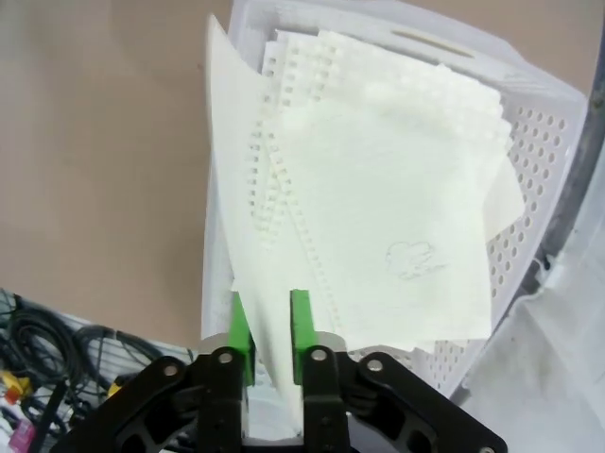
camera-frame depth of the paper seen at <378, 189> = 23.7 cm
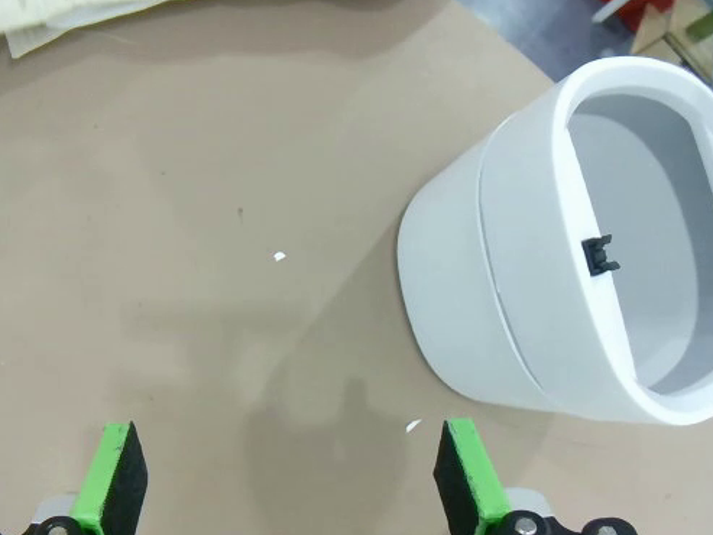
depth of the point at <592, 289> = 14.2 cm
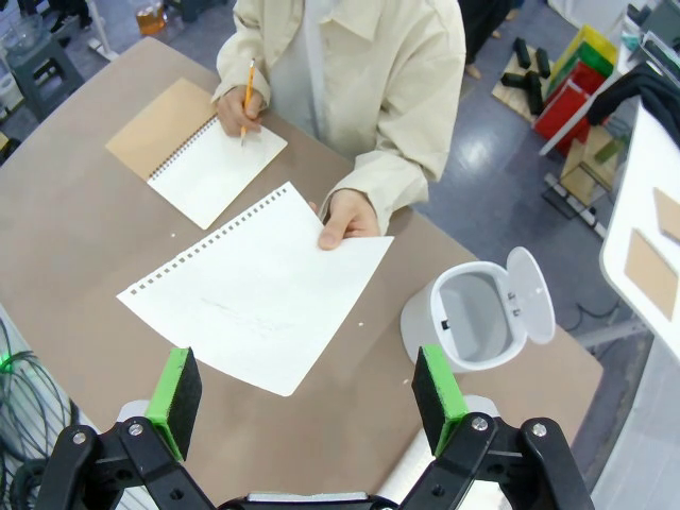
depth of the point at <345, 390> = 53.1 cm
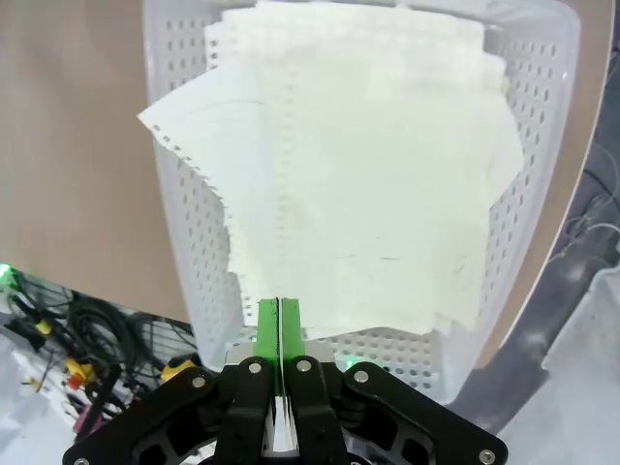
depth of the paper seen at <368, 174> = 22.4 cm
